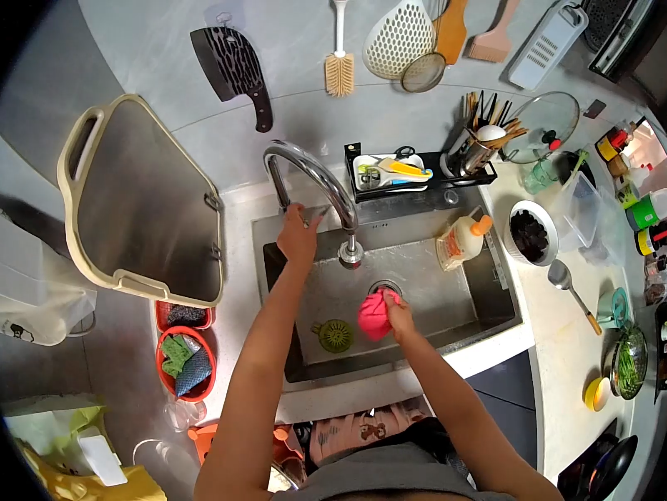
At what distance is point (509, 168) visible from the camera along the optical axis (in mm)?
717

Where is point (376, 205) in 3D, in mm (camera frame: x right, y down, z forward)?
(116, -122, 681)

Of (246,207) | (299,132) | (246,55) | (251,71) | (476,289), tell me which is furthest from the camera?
(476,289)

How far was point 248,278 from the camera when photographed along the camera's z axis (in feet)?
1.99

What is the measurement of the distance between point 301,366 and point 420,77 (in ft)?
2.58

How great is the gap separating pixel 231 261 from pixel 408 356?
47.9 centimetres

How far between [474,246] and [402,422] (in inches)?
19.16

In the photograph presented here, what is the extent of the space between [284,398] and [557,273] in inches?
37.18

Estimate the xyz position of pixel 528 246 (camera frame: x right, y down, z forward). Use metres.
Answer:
(0.558, -0.014, 0.582)

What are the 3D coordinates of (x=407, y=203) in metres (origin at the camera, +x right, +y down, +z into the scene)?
(0.204, -0.132, 0.687)

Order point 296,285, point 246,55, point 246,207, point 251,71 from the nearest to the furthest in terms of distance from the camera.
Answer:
point 246,55
point 251,71
point 296,285
point 246,207

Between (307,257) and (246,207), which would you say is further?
(246,207)

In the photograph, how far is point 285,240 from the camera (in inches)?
19.46

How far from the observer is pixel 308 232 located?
0.51 metres

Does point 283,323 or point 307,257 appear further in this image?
point 307,257

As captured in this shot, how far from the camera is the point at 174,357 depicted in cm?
47.8

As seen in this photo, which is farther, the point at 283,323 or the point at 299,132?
the point at 299,132

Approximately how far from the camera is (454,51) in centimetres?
30.3

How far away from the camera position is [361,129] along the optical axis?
0.55 metres

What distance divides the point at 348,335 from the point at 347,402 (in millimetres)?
250

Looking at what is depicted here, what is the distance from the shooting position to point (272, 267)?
26.50 inches

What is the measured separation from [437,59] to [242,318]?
67.9 centimetres

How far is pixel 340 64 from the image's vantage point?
0.32 meters
